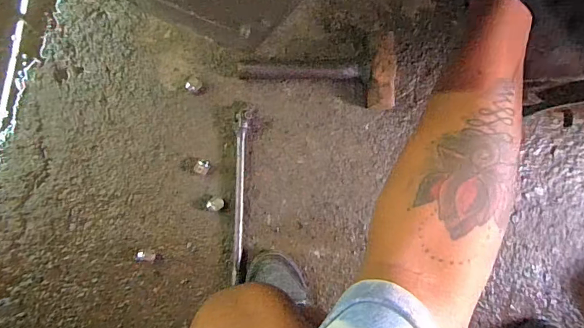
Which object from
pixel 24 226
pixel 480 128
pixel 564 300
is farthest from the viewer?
pixel 564 300

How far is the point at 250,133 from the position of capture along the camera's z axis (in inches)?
26.87

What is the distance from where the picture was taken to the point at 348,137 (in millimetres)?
696

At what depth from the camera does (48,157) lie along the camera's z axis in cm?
65.2

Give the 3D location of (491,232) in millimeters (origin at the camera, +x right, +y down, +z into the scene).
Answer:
(135, 46, 274)

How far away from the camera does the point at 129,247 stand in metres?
0.649

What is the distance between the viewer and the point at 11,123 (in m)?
0.651

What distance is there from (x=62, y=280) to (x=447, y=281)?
606mm

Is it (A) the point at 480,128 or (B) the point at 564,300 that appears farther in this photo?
(B) the point at 564,300

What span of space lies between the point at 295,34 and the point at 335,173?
252mm

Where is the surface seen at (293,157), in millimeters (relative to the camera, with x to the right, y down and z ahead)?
(2, -10, 686)

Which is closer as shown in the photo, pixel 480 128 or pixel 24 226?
pixel 480 128

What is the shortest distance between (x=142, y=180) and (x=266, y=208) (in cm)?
20.7

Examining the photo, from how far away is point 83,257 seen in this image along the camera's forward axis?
2.119 feet

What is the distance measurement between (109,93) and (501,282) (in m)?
0.736

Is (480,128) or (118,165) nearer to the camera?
(480,128)

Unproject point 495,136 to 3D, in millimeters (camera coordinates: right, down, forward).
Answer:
(137, -19, 273)

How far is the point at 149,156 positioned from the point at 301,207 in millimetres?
265

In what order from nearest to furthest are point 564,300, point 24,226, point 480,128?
1. point 480,128
2. point 24,226
3. point 564,300

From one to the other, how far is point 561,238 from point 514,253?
0.091 metres

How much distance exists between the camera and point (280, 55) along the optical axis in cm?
69.1

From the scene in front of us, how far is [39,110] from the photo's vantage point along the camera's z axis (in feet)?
2.169

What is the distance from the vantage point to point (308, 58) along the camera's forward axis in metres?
0.696
